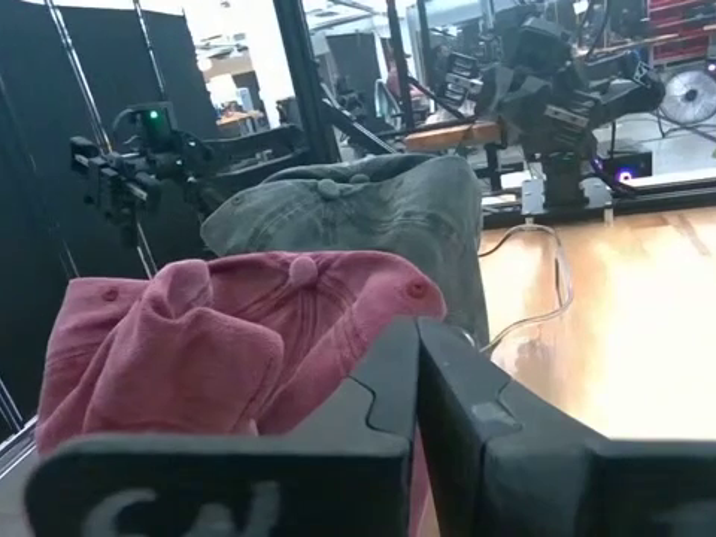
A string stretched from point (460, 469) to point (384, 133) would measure 29.3 in.
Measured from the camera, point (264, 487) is 1.4 in away.
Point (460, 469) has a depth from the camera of 2.9 in.
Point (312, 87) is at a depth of 29.1 in.
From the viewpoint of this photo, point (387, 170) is 14.1 in away.
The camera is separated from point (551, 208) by 27.4 in.
